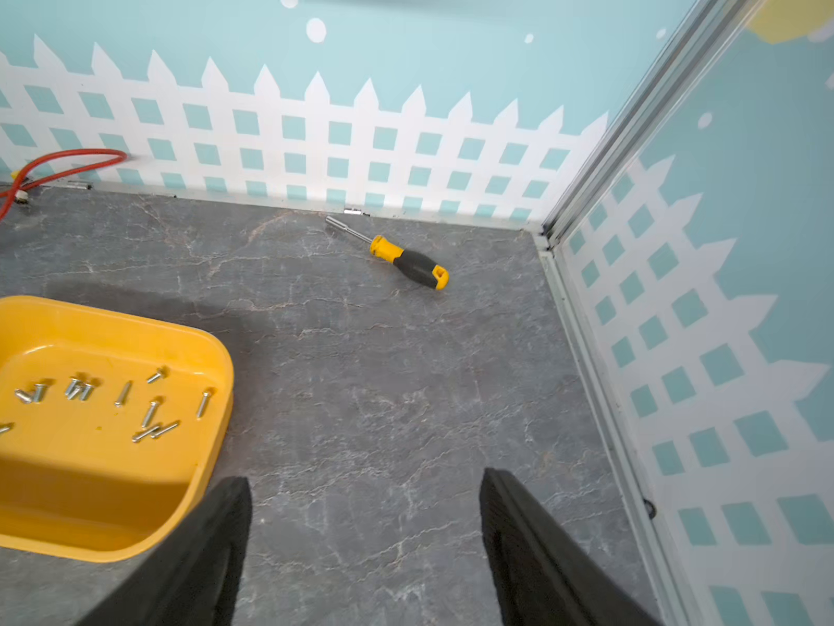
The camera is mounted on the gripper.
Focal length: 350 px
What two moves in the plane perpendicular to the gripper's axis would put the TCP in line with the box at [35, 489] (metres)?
left: 0.282 / down: 0.176
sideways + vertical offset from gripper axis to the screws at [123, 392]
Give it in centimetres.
left: 24.0 / down: 13.9
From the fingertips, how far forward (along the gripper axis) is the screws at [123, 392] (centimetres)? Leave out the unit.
20.7
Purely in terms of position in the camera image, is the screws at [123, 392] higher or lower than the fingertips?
higher
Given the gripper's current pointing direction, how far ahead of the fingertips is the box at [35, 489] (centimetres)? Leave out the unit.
13.5
